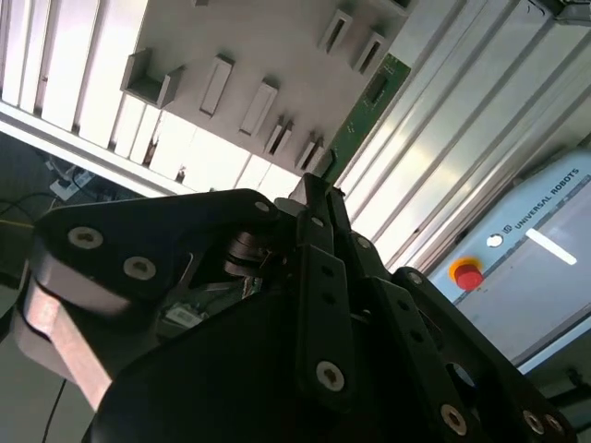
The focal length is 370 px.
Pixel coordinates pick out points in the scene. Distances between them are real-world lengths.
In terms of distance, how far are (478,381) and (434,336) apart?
0.016 metres

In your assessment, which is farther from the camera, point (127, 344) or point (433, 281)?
point (433, 281)

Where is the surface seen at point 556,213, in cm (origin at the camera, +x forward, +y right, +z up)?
(38.8, 28.1, 0.5)

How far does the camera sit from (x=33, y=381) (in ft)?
4.805

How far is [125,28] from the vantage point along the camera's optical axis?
0.336 m

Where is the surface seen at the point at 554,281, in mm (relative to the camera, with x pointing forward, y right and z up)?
(442, 318, -77)

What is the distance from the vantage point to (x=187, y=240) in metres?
0.093

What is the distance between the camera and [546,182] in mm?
367

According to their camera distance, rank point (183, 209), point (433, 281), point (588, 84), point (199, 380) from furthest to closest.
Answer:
point (433, 281) → point (588, 84) → point (183, 209) → point (199, 380)

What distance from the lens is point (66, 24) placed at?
0.336 meters

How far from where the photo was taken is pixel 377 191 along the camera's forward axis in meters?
0.418

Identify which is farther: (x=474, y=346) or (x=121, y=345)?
(x=474, y=346)

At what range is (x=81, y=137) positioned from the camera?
1.296 ft

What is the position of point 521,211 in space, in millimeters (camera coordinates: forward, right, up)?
(385, 241, 7)

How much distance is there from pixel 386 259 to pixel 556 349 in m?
0.275

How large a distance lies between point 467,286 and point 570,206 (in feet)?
0.443

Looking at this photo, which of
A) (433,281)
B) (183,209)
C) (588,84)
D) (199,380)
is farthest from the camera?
(433,281)

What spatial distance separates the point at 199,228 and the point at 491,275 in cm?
43.5

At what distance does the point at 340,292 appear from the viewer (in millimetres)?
90

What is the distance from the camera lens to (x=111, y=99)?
0.372 metres

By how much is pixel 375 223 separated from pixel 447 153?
0.113m

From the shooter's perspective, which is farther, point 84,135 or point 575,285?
point 575,285

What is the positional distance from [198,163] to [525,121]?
34.7cm
